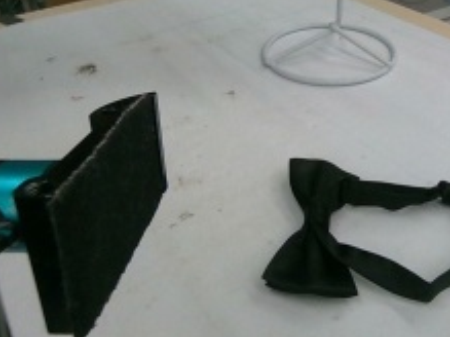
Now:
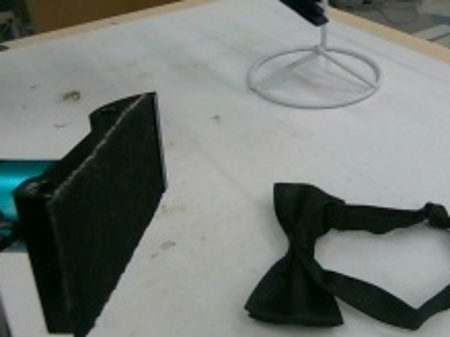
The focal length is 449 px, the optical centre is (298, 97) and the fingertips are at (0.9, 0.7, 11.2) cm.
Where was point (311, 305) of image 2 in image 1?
[327, 276]
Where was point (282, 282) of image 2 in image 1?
[298, 254]
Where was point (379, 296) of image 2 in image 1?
[392, 270]
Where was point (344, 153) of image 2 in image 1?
[358, 130]
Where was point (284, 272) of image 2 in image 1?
[300, 244]
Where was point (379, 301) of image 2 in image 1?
[392, 274]
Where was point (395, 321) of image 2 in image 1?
[409, 294]
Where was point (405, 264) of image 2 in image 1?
[419, 239]
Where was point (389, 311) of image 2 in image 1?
[402, 284]
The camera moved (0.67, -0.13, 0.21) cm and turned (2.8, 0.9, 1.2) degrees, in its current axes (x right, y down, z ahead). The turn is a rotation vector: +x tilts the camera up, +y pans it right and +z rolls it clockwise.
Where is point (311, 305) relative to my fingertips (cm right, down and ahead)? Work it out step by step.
Match in image 1: (327, 276)
Lens distortion: small
With the camera's turn undone = (327, 276) rotated by (-2.8, -0.9, -1.2) degrees = (325, 301)
Parallax in x = 325 - 311 = 14 px
Pixels from centre = 325 - 298 = 27 px
Depth = (focal length * move right - pixels from centre * move ahead) / parallax = (449 * 0.67 - 27 * 0.21) / 14 = (300.83 - 5.67) / 14 = 295.16 / 14 = 21.1 cm
Right of the camera = (x - centre x) * depth / focal length = (311 - 298) * 21.1 / 449 = 0.6 cm
Down from the camera = (y - centre y) * depth / focal length = (305 - 97) * 21.1 / 449 = 9.8 cm
Offset = (right, down, depth) - fingertips = (0.6, 9.8, 21.1) - (0.9, 0.7, 11.2) = (-0.3, 9.1, 9.9) cm
Between the fingers? no
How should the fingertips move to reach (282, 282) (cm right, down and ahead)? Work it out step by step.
Match in image 1: (298, 254)
Lens distortion: small, but the shift is too small to rely on once the turn is undone
Estimated depth ~ 23.0 cm
Right of the camera = (x - centre x) * depth / focal length = (282 - 298) * 23.0 / 449 = -0.8 cm
Down from the camera = (y - centre y) * depth / focal length = (282 - 97) * 23.0 / 449 = 9.5 cm
Offset = (right, down, depth) - fingertips = (-0.8, 9.5, 23.0) - (0.9, 0.7, 11.2) = (-1.7, 8.8, 11.8) cm
Between the fingers? no
